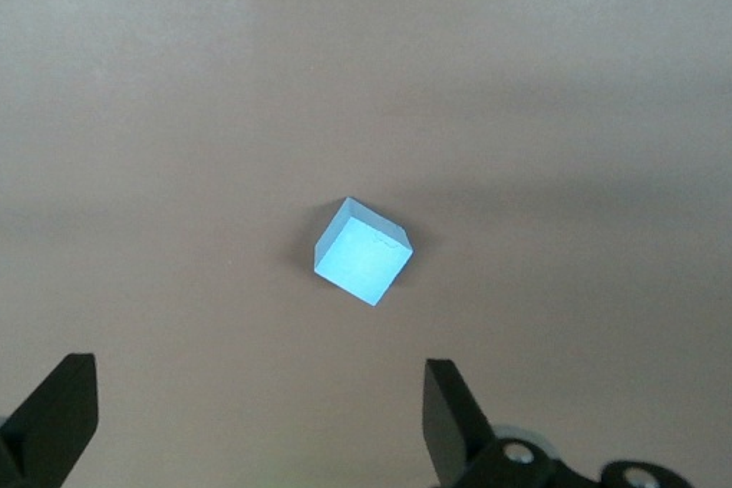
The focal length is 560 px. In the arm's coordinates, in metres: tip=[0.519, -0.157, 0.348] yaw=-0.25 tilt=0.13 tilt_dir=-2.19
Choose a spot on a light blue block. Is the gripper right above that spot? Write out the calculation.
Light blue block: pixel (363, 249)
Going straight down, the gripper lands at: (302, 166)
Offset right in the picture ≈ 0.052 m
Offset up in the picture ≈ -0.058 m
Picture right, in the arm's axes = (cos(yaw), sin(yaw)) = (cos(-0.25), sin(-0.25)) = (0.969, -0.247)
Picture up, in the arm's axes = (-sin(yaw), cos(yaw)) = (0.247, 0.969)
Move = offset right × picture right + offset up × picture up = 0.052 × (0.969, -0.247) + (-0.058) × (0.247, 0.969) = (0.036, -0.069) m
New position = tip + move = (0.519, -0.157) + (0.036, -0.069) = (0.555, -0.226) m
Distance to move = √(0.036² + (-0.069)²) = 0.078 m
Lined up (within 0.02 m)? 0.078 ≥ 0.02, so no
